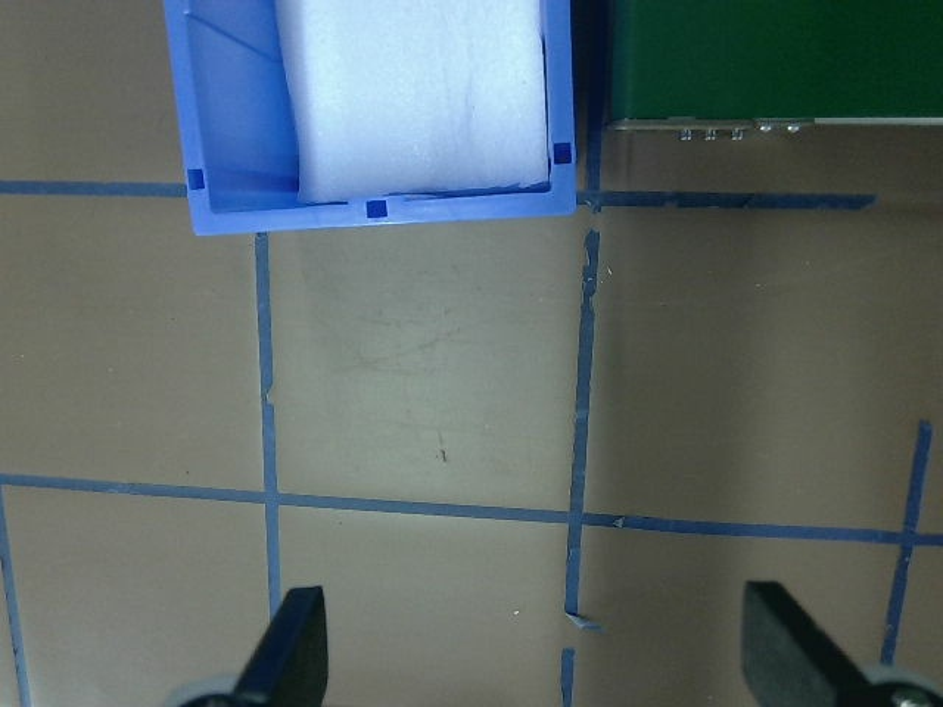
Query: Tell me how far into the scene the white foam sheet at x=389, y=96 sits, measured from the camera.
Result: 44.0 cm
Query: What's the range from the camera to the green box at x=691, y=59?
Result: 38.0 cm
